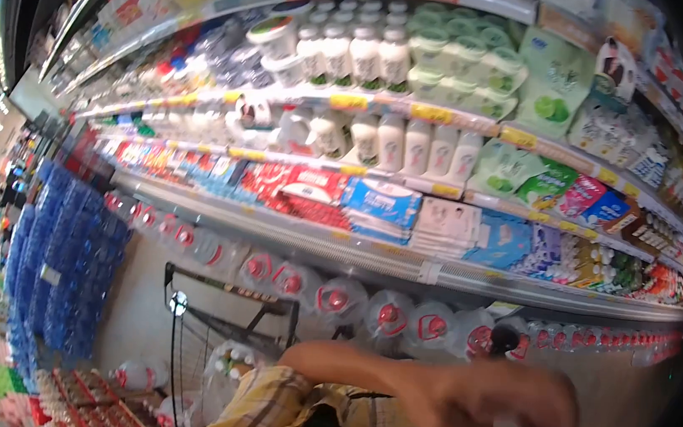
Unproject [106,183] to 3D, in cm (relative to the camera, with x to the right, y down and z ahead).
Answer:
(-207.6, -26.8, 155.3)

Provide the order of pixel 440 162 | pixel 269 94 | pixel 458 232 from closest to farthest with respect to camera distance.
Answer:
1. pixel 269 94
2. pixel 440 162
3. pixel 458 232

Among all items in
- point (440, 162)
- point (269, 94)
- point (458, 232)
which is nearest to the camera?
point (269, 94)

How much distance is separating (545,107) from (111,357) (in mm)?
3078

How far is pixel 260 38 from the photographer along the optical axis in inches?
16.98

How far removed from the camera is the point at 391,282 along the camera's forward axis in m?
1.223

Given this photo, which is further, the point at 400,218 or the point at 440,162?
the point at 400,218

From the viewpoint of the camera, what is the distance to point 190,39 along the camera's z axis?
668mm

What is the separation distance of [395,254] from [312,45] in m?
0.893

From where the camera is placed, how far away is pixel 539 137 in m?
0.436

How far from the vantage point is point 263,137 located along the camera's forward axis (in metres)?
0.847

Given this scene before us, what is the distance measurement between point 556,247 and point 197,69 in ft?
4.481

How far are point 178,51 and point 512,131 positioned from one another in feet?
3.364

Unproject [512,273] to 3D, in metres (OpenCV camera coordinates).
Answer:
(0.777, 0.268, 0.951)

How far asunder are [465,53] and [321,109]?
42.8 centimetres

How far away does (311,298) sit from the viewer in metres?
1.128

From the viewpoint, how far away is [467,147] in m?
0.620

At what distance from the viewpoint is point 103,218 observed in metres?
1.452

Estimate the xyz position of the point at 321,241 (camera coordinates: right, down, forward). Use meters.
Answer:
(-0.097, 0.133, 1.230)

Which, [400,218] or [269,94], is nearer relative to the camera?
[269,94]

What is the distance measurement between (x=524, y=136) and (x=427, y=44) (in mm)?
297

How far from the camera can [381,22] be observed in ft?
1.409
